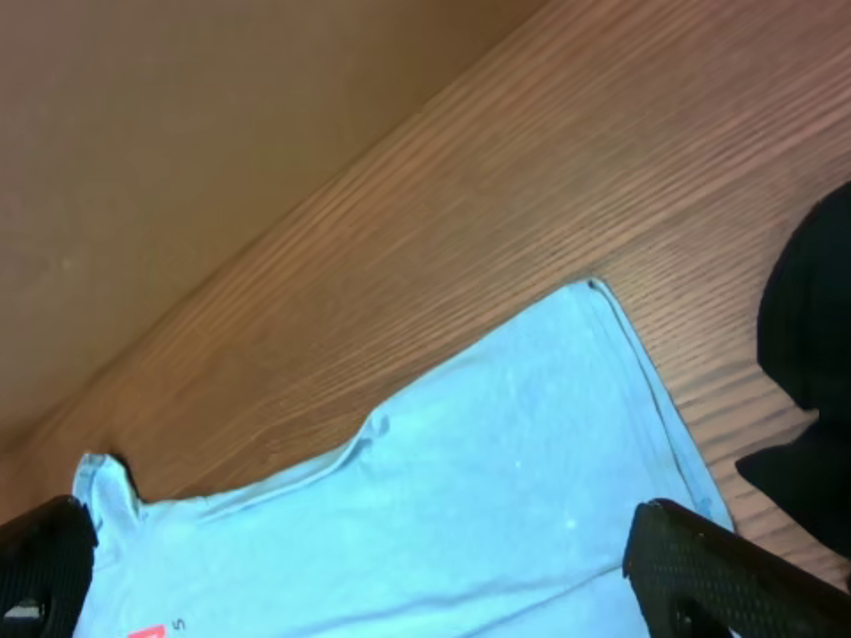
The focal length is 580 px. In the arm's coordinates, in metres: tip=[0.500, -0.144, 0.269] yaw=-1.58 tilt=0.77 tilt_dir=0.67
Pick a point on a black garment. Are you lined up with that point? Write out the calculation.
Black garment: pixel (848, 295)
Where the gripper would land if lowered straight down: (616, 438)
Offset right in the picture ≈ 0.106 m
Offset up in the picture ≈ 0.070 m
Picture right, in the arm's axes = (cos(yaw), sin(yaw)) = (cos(-1.58), sin(-1.58)) = (-0.009, -1.000)
Picture up, in the arm's axes = (-sin(yaw), cos(yaw)) = (1.000, -0.009)
Move = offset right · picture right + offset up · picture up = 0.106 · (-0.009, -1.000) + 0.070 · (1.000, -0.009) = (0.069, -0.107) m
New position = tip + move = (0.500, -0.144) + (0.069, -0.107) = (0.569, -0.251) m
Distance to move = √(0.069² + (-0.107)²) = 0.127 m
Lined up (within 0.02 m)? 0.127 ≥ 0.02, so no
